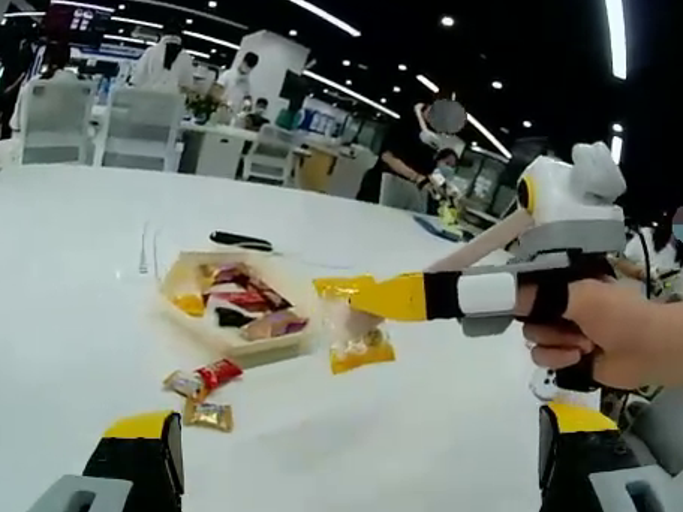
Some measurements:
* **the surface at x=544, y=352 vs the surface at x=177, y=78 nearer:** surface at x=544, y=352
* **the surface at x=444, y=412 distance from viewpoint (inches):** 13.3
* **the surface at x=333, y=214 depth from viewpoint (inches):** 40.6
* **range to the surface at x=277, y=247 (inches):** 24.6
* **the surface at x=333, y=132 depth (inches):** 211.8
